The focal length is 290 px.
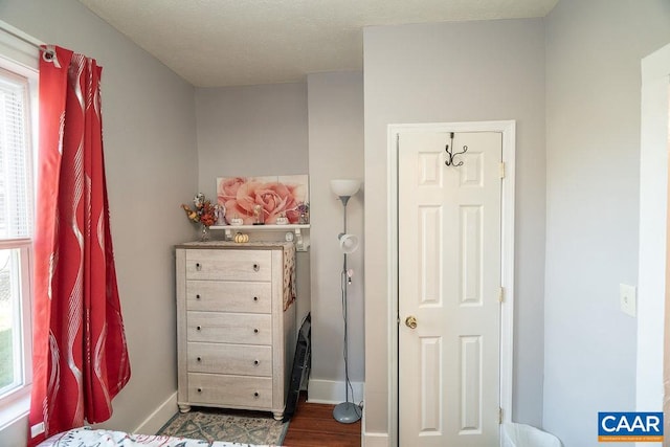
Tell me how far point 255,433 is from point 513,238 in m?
2.17

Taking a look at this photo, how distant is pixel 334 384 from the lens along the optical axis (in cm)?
246

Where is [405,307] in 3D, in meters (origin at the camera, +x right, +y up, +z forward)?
(0.43, -0.51, 1.79)

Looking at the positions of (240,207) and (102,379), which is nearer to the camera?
(102,379)

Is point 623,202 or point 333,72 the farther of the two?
point 333,72

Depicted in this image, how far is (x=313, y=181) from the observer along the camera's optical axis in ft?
8.06

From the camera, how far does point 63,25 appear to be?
4.77ft

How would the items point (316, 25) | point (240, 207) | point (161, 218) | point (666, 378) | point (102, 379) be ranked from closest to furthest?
point (666, 378) → point (102, 379) → point (316, 25) → point (161, 218) → point (240, 207)

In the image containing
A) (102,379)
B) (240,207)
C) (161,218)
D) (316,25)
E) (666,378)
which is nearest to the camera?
(666,378)

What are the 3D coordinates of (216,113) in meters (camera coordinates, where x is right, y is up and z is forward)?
(-1.08, 1.00, 2.66)

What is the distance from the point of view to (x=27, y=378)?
4.52 feet

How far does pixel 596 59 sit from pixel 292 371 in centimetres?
259

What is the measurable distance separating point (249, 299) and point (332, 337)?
2.58 feet

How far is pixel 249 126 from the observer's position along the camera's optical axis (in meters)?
2.65

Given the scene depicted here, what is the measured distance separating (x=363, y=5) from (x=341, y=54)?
554mm

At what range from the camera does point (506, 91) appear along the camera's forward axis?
67.4 inches

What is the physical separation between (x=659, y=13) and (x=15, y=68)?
2542mm

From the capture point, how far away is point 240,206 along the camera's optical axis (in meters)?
2.66

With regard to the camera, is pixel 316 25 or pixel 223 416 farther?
pixel 223 416

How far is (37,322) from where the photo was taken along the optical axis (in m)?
1.28

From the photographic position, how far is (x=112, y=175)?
1749 millimetres

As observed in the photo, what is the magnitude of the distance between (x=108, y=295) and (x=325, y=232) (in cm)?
148

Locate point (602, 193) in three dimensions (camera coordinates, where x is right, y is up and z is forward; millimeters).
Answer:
(1166, 132, 1271)
